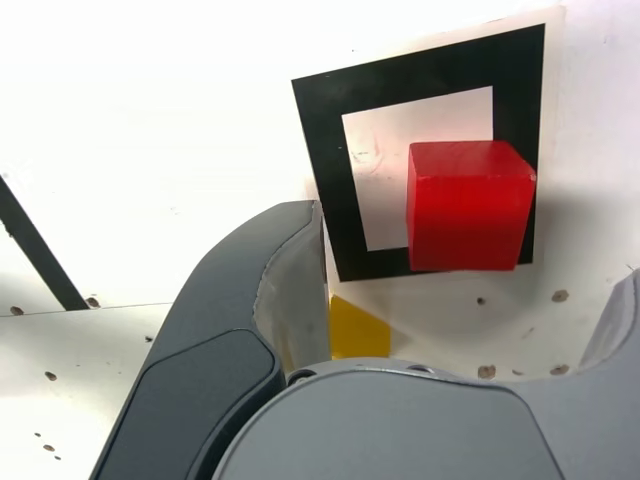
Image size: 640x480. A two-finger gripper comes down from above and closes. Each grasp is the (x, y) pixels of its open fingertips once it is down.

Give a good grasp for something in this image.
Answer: [[373, 173], [543, 194]]

